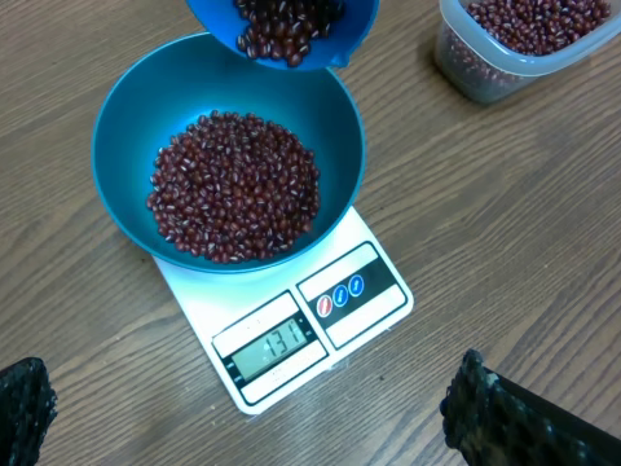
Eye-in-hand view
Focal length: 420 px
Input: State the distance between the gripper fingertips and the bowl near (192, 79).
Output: 10in
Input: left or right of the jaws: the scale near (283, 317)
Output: right
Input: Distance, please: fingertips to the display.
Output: 8in
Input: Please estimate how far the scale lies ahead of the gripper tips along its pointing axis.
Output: 7in
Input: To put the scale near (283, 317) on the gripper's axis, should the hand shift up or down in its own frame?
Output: down
